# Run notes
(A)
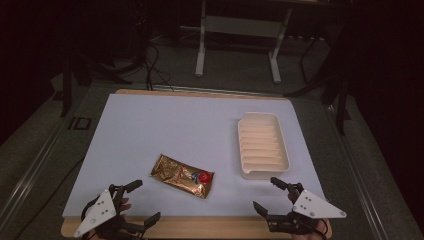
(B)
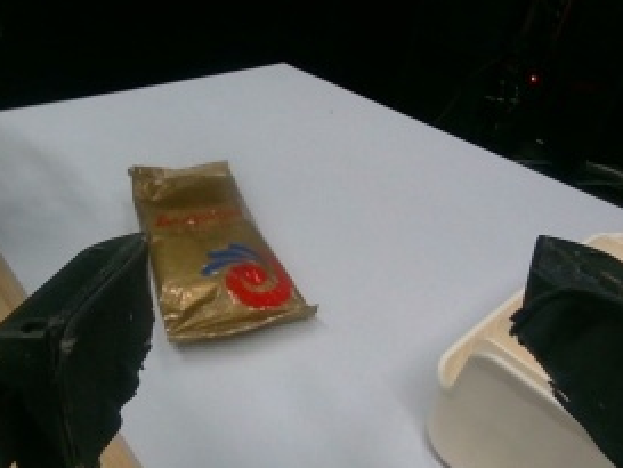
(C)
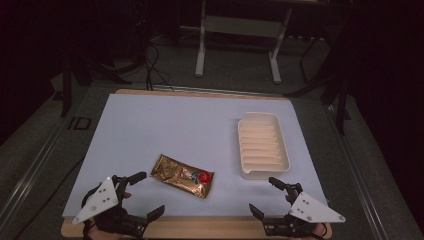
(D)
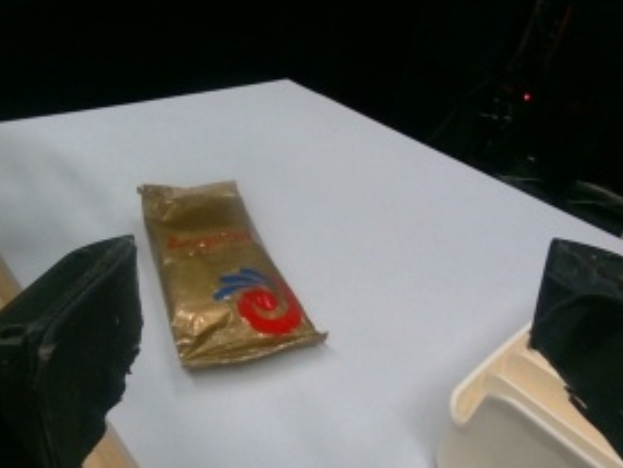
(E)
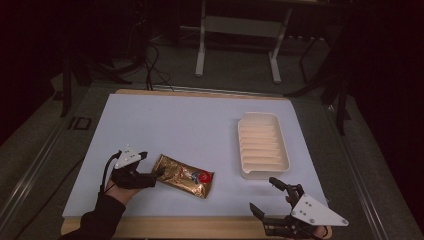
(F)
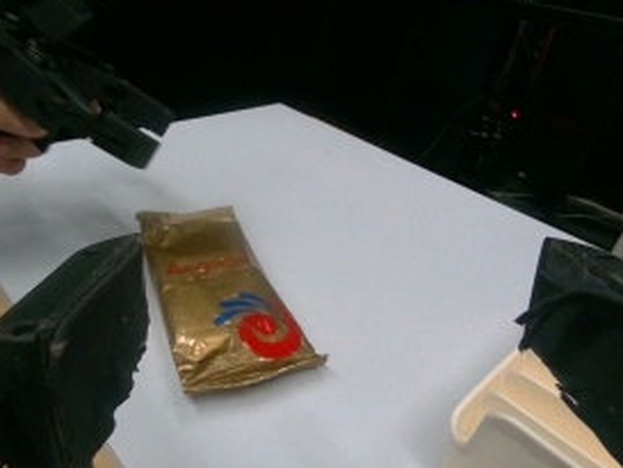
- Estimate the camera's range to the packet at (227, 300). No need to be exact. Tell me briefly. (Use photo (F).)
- That's 341 mm.
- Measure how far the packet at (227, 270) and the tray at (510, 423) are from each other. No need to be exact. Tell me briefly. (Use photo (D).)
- They're about 202 mm apart.
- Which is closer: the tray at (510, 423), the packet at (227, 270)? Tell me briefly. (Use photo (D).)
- The tray, by the look of it.
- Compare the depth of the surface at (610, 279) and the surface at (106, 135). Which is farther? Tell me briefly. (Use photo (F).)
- The surface at (106, 135) is farther.
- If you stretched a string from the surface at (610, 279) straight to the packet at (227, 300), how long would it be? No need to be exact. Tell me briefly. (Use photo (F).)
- It's about 284 mm.
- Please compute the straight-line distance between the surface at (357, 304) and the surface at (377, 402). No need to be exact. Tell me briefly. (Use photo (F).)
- My estimate is 97 mm.
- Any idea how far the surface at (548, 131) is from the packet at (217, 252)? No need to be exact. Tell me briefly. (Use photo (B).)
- Looks like 2008 mm.
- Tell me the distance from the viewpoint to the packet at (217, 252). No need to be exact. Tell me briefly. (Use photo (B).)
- The camera is 332 mm from the packet at (217, 252).
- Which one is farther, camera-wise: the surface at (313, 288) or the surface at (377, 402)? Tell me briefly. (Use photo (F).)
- Probably the surface at (313, 288).
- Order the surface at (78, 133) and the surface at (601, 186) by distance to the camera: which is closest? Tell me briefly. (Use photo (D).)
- Pretty sure it's the surface at (78, 133).
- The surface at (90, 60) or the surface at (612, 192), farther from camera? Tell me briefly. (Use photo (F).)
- The surface at (612, 192) is further away.
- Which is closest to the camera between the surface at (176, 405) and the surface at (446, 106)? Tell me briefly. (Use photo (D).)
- the surface at (176, 405)
